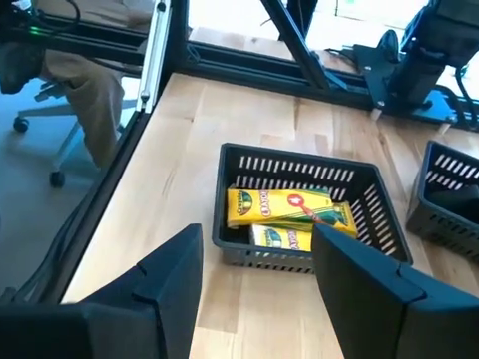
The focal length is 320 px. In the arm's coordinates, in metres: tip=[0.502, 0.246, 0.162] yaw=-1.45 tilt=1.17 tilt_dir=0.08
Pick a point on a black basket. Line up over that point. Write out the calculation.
Black basket: pixel (302, 215)
Spot straight below the gripper: below the image
Offset right in the image ≈ 0.061 m
Offset up in the image ≈ 0.116 m
Image right, in the arm's axes = (cos(yaw), sin(yaw)) = (cos(-1.45), sin(-1.45)) = (0.121, -0.993)
Image up, in the arm's axes = (-sin(yaw), cos(yaw)) = (0.993, 0.121)
Move = offset right · image right + offset up · image up = 0.061 · (0.121, -0.993) + 0.116 · (0.993, 0.121) = (0.123, -0.047) m
Target = tip + move = (0.502, 0.246) + (0.123, -0.047) = (0.625, 0.199) m
Length of the move = √(0.123² + (-0.047)²) = 0.132 m
Lined up before moving (within 0.02 m)? 0.132 ≥ 0.02, so no
